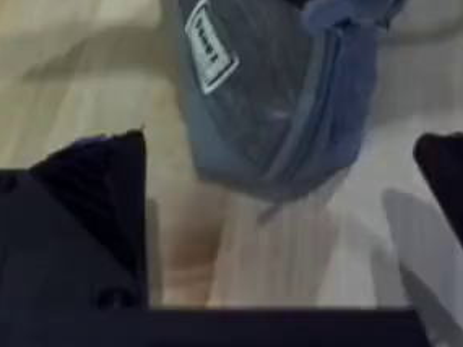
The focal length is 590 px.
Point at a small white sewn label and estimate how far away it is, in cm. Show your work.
Position in the image: (215, 62)
Edges: (199, 2), (222, 83)
Size in the image = √((222 − 199)² + (83 − 2)²) = 84 px
Real size ≈ 3.4 cm
Depth = focal length × real size ÷ size in the image = 590 × 3.4 ÷ 84 = 23.9 cm
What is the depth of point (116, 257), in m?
0.129
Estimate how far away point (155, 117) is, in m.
0.285
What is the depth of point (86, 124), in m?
0.289
